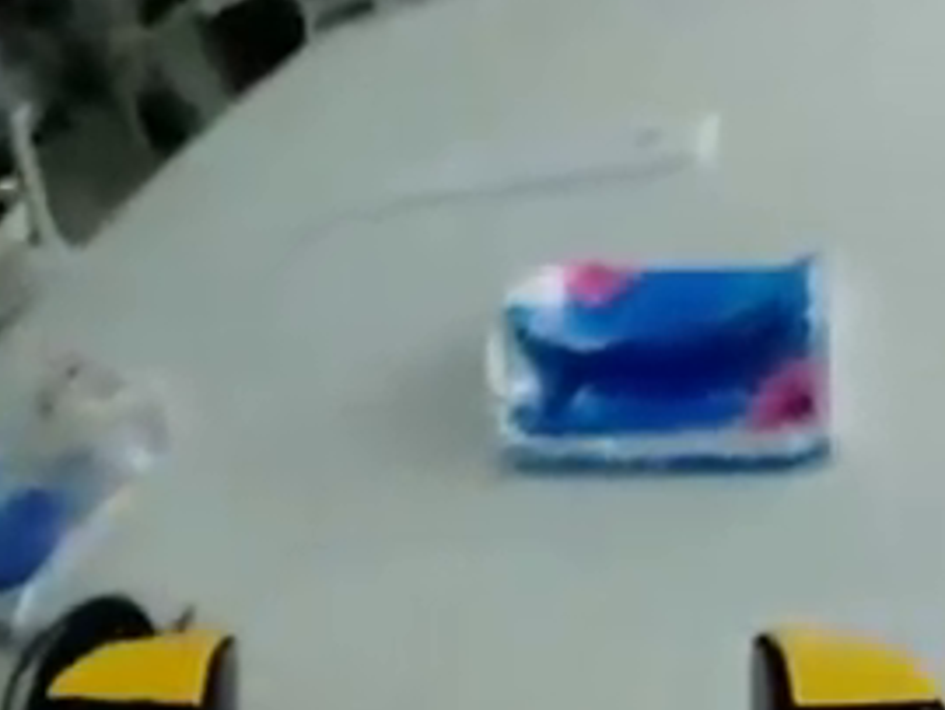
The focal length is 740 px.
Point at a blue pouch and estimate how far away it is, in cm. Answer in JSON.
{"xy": [621, 365], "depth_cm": 28.8}
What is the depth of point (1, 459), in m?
0.458
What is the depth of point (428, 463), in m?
0.313
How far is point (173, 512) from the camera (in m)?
0.356
